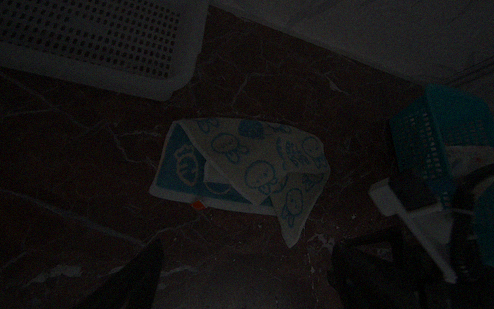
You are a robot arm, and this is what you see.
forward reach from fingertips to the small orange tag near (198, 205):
148 mm
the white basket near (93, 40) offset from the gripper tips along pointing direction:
265 mm
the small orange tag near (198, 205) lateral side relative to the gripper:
left
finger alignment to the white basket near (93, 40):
left: 240 mm / up: 115 mm
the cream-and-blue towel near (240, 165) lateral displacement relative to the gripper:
left: 5 mm
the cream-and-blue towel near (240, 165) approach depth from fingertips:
170 mm
